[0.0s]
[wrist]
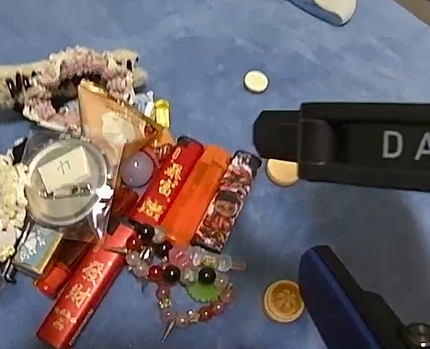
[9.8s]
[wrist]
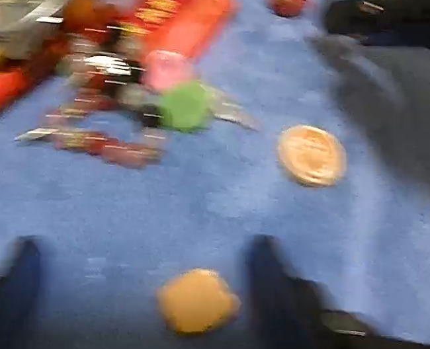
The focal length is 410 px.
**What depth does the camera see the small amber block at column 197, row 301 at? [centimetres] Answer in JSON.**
{"result_cm": 12}

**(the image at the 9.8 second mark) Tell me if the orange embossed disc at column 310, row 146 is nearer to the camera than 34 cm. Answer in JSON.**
{"result": true}

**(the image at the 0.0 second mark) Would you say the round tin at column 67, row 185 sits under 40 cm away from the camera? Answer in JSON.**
{"result": true}

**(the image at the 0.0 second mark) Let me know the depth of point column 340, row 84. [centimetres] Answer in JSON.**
{"result_cm": 36}

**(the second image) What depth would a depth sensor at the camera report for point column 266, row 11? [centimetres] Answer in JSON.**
{"result_cm": 24}

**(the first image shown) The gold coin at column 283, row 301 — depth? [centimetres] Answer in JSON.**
{"result_cm": 22}

